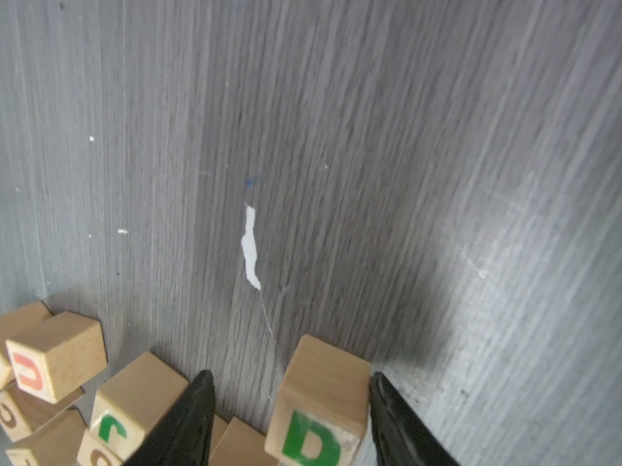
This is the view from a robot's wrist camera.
**what depth is the point at (x=521, y=345) at
Use a full sentence.**
In this image, the depth of the point at (x=521, y=345) is roughly 8.6 cm.

**From where the camera stands, is the point at (x=62, y=53) or the point at (x=345, y=173) closer? Use a full sentence.**
Of the point at (x=62, y=53) and the point at (x=345, y=173), the one in front from the camera's view is the point at (x=345, y=173).

**Along the viewing direction, how far away is the point at (x=575, y=280)? Use a full sentence.**
Looking through the camera, the point at (x=575, y=280) is about 7.8 cm away.

**Camera-to-point at (x=47, y=108) range? Use a full sentence.**
The distance from the camera to the point at (x=47, y=108) is 11.9 cm.

**what is distance of the point at (x=73, y=428) to the camera
Use a full sentence.**
The depth of the point at (x=73, y=428) is 16.6 cm.

**Estimate the distance from the camera to the point at (x=500, y=338). Use a full sentence.**
The camera sees the point at (x=500, y=338) at a depth of 8.7 cm.

**Kindly provide the distance between the point at (x=521, y=345) and the point at (x=73, y=428). Use a full sentence.**
The 3D distance between the point at (x=521, y=345) and the point at (x=73, y=428) comes to 25.4 cm.

